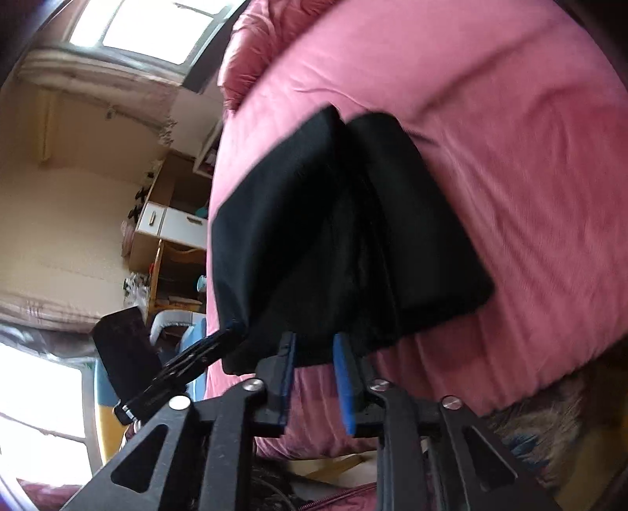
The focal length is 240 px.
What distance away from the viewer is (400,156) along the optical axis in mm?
166

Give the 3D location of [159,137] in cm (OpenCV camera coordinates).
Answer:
(-137.7, -127.0, 163.5)

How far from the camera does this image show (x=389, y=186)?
16.5 cm

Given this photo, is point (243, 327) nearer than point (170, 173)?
Yes

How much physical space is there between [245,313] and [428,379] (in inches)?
7.13

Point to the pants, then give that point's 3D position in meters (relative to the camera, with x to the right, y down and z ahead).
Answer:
(353, 235), at (0.029, -0.029, 0.165)

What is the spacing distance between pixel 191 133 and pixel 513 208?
2.338m

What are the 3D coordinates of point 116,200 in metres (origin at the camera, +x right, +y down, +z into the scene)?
(-2.006, -0.794, 1.831)

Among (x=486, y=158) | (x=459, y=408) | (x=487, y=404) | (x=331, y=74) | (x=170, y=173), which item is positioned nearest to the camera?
(x=459, y=408)

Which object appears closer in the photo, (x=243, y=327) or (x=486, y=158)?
(x=486, y=158)

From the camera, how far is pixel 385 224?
165 mm

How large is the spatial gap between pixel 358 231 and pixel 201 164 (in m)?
2.092

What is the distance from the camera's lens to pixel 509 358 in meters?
0.112

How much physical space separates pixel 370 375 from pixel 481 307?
106mm

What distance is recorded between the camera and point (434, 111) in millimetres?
181

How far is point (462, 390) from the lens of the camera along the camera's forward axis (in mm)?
131

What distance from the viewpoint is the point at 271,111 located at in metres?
0.525

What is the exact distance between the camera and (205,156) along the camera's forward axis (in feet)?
5.636
